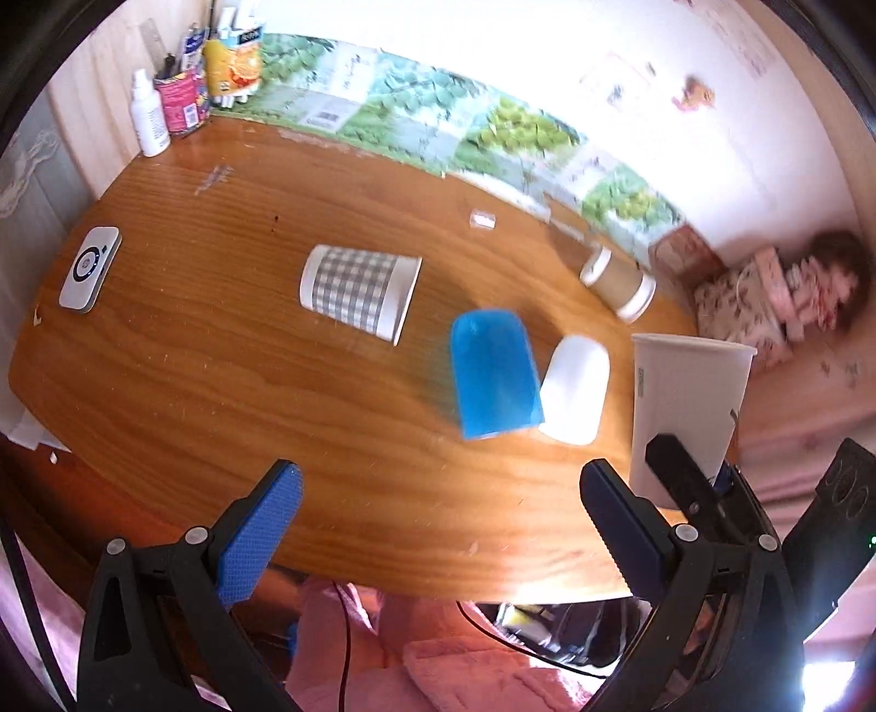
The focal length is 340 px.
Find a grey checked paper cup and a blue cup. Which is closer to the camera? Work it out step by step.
Grey checked paper cup: at (366, 290), depth: about 23.7 cm
Blue cup: at (491, 352), depth: about 26.5 cm
Comparison: 23.7 < 26.5
Closer: grey checked paper cup
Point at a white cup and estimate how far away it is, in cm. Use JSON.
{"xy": [689, 386], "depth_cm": 12.3}
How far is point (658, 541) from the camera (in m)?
0.061
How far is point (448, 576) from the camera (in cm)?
25.4
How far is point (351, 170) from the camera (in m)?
0.336
